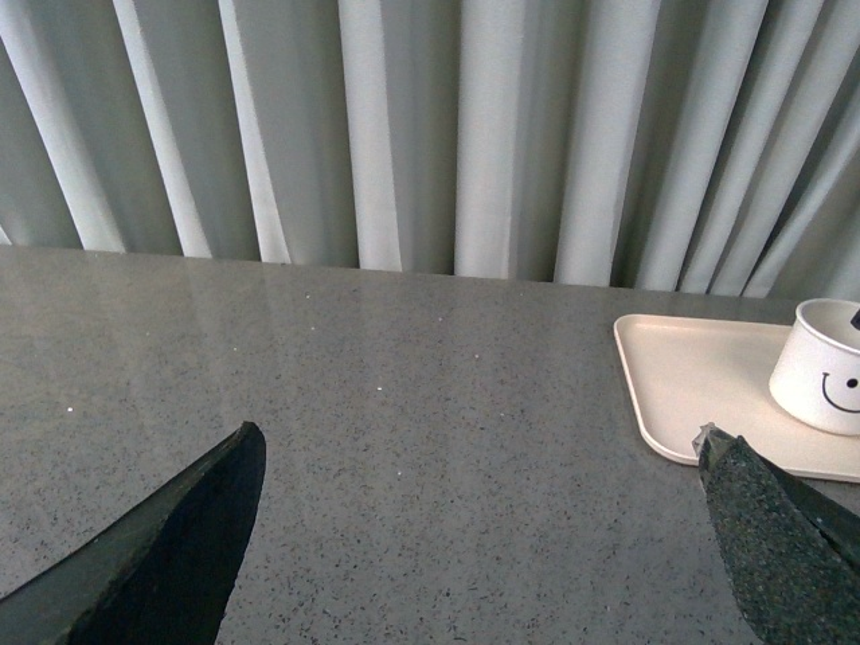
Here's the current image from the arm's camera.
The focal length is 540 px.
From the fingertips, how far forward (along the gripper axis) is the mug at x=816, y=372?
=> 267 millimetres
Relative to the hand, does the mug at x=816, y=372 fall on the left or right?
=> right
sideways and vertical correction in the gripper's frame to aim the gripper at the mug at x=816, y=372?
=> right by 296 millimetres / down by 168 millimetres
